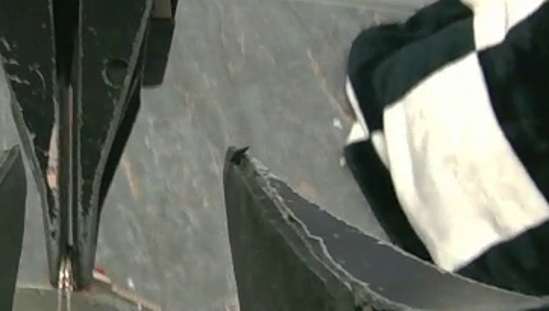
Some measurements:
How far is the spot at pixel column 202, row 105 to the spot at pixel column 364, row 219? [mm] No need to be exact. Answer in a sentence.
Between the spot at pixel column 202, row 105 and the spot at pixel column 364, row 219, the distance is 190mm.
How far is the spot at pixel column 156, row 94 to the spot at pixel column 184, row 47? [mm] No need to be exact. Answer in a sentence.
Between the spot at pixel column 156, row 94 and the spot at pixel column 184, row 47, the distance is 75mm.
How far is the spot at pixel column 241, row 29 to the spot at pixel column 527, row 70? [mm] No need to be exact. Answer in a sentence.
Between the spot at pixel column 241, row 29 and the spot at pixel column 527, row 70, the distance is 302mm.
What's the range from the camera to the spot at pixel column 527, row 70? [mm] No need to be exact. Answer in a sentence.
The estimated depth of the spot at pixel column 527, row 70 from the camera is 573mm.
the camera and the spot at pixel column 543, row 185 more than 200mm apart? Reply YES or NO.
YES.
Checking: how far is the spot at pixel column 364, row 219 from my camera right now? [mm] No need to be exact. Answer in a sentence.
From the lens, the spot at pixel column 364, row 219 is about 663mm away.
From where this photo was taken, how far away is the spot at pixel column 184, row 47? [mm] No need to be exact. Answer in a sentence.
Measured from the camera, the spot at pixel column 184, row 47 is 704mm away.
